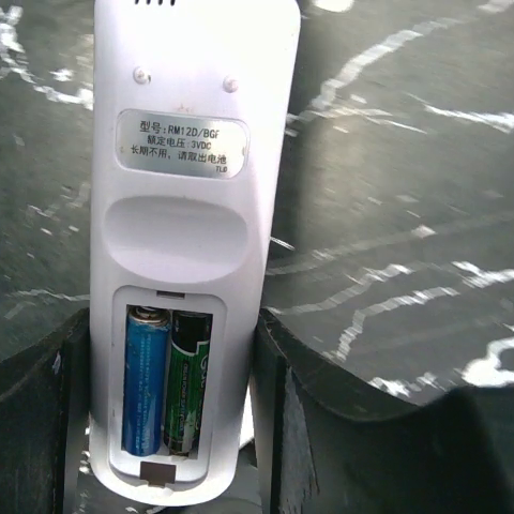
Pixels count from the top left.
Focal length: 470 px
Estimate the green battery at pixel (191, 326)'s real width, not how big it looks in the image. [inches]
0.4 inches

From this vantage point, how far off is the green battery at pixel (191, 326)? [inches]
4.6 inches

